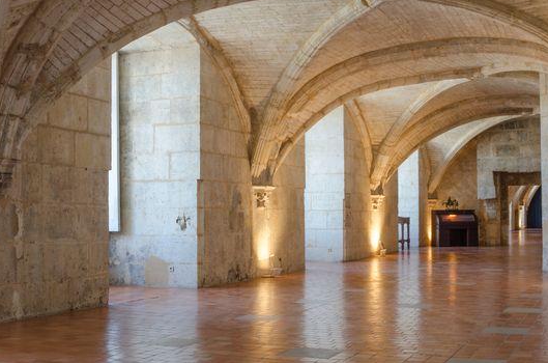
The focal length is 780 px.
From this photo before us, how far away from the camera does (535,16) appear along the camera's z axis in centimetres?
1054

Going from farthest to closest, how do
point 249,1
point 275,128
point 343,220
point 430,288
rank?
point 343,220 → point 275,128 → point 430,288 → point 249,1

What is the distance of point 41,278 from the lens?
833 cm

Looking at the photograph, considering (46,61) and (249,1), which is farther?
(249,1)

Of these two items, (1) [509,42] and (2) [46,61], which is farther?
(1) [509,42]

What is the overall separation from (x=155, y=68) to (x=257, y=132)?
2.23 meters

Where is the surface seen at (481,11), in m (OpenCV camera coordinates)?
(2.65, -2.18, 10.12)

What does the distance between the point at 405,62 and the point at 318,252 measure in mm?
6532

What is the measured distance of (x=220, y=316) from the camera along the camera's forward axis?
8.19 meters

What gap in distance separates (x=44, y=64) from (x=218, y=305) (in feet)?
11.6

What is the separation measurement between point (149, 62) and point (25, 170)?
421cm

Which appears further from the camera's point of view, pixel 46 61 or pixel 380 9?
pixel 380 9

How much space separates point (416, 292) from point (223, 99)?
4.31m

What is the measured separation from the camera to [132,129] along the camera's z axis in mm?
12072

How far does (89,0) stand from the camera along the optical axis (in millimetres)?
7382

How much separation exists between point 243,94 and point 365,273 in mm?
4101

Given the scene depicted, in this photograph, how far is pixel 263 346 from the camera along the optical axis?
6242 mm

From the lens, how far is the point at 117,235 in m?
12.1

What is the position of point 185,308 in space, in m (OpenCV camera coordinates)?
(-1.02, 1.46, 8.93)

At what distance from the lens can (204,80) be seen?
1172cm

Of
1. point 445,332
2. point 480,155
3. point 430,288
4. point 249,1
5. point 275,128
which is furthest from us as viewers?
point 480,155

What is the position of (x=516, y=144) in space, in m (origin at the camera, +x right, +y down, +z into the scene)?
(8.03, -1.22, 26.25)

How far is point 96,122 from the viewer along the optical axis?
9.37 m
